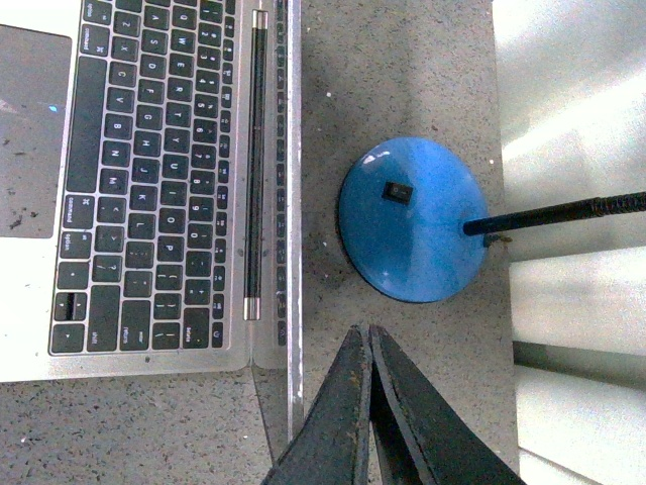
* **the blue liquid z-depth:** Can't see any blue liquid
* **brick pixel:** Not in this picture
